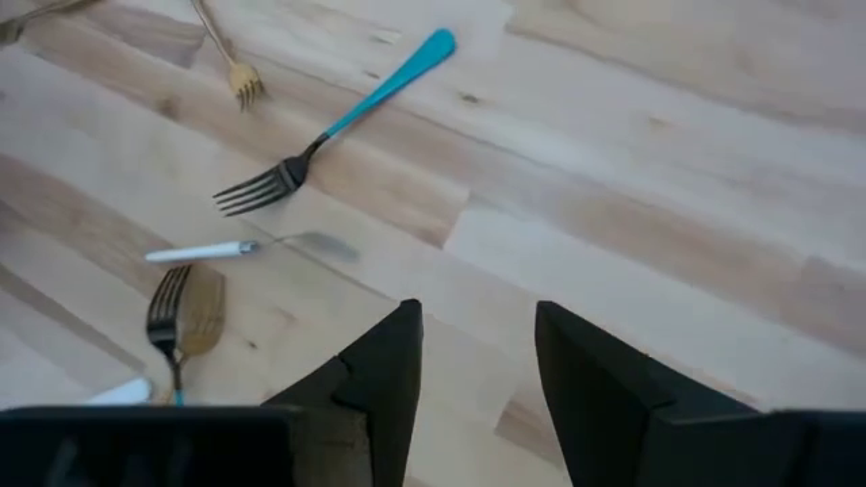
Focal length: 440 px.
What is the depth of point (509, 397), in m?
0.272
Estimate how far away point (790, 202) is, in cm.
25.0
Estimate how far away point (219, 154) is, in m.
0.345
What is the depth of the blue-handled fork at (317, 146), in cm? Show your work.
True size ≈ 21.3 cm
Endpoints: (225, 214), (455, 45)
Size in pixels = √((455 − 225)² + (214 − 45)²) = 285 px
Depth = focal length × true size / size in pixels = 440 × 21.3 / 285 = 32.9 cm
